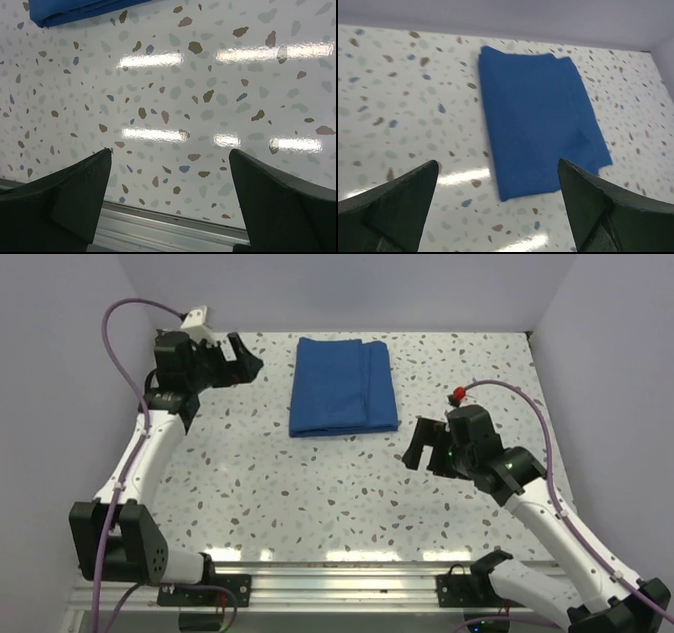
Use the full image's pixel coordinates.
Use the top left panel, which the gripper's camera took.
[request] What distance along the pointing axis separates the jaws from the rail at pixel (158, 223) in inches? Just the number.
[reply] 1.0
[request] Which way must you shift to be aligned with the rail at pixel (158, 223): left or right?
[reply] left
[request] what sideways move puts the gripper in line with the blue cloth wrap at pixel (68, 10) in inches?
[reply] left: 5.9
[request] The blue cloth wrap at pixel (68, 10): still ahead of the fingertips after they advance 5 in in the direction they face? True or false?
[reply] True.
